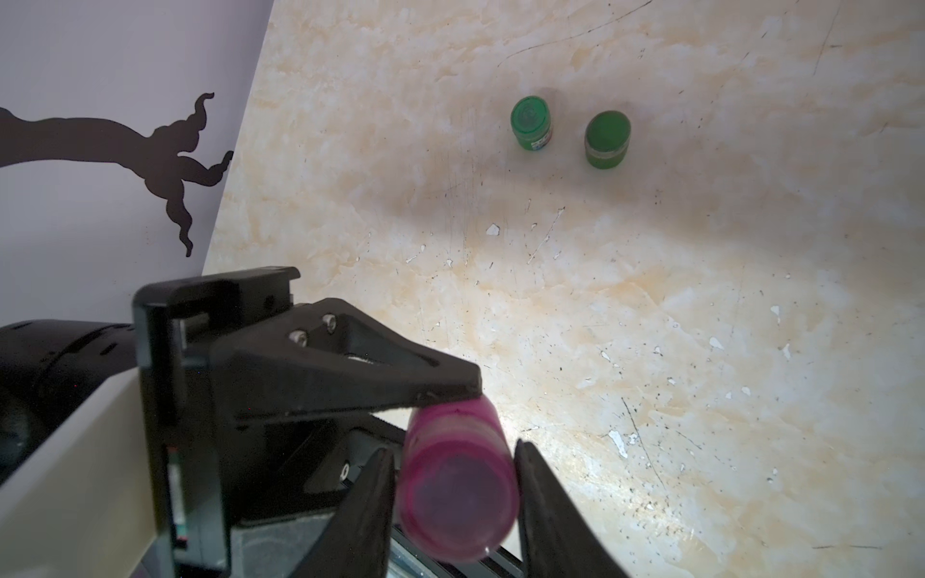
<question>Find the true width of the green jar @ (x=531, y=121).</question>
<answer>3.3 cm</answer>
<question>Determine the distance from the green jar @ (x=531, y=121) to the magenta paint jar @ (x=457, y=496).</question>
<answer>27.6 cm</answer>
